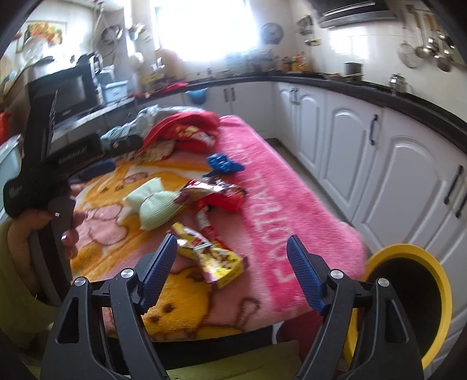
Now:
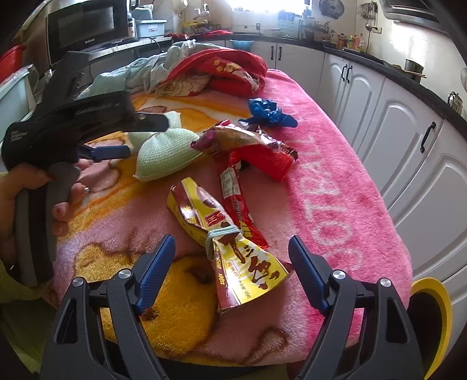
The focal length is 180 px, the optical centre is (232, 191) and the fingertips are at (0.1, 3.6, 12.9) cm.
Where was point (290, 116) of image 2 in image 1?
[238, 163]
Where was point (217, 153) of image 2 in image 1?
[191, 204]
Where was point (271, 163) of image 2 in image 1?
[227, 202]
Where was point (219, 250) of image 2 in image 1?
[202, 257]
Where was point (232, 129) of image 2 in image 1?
[196, 188]
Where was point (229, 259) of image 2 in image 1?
[209, 261]
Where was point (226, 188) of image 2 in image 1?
[201, 223]
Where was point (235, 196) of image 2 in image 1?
[207, 227]
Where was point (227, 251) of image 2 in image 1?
[208, 257]
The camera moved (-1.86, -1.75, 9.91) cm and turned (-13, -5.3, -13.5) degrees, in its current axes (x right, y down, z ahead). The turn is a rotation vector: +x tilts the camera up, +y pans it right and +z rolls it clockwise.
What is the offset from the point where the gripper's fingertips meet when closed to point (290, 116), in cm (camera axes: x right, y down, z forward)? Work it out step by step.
Match in image 1: (238, 163)
Lens distortion: too large to triangulate
Depth by eye ~ 24.4 cm
Right of the camera ~ 8.7 cm
Down from the camera ~ -11.4 cm
From the fingertips = (right, down, depth) - fingertips = (8.7, -11.4, 24.4) - (0.1, 3.6, 12.9) = (8.6, -15.0, 11.5) cm
Is that point where the fingertips would close? no
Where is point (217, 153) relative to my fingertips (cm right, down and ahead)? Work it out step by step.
Match in image 1: (191, 204)
Lens distortion: small
With the camera's turn undone = (191, 204) rotated by (13, 5.3, 13.5) degrees = (211, 155)
Shift in x = 211 - 217 = -6 px, too small to triangulate
Depth by eye ~ 17.9 cm
Right of the camera = (x - centre x) * depth / focal length = (217 - 232) * 17.9 / 180 = -1.5 cm
Down from the camera = (y - centre y) * depth / focal length = (153 - 191) * 17.9 / 180 = -3.8 cm
From the fingertips = (right, down, depth) - fingertips = (-1.5, -3.8, 17.9) - (0.1, 3.6, 12.9) = (-1.6, -7.4, 5.0) cm
Is that point where the fingertips would close? no
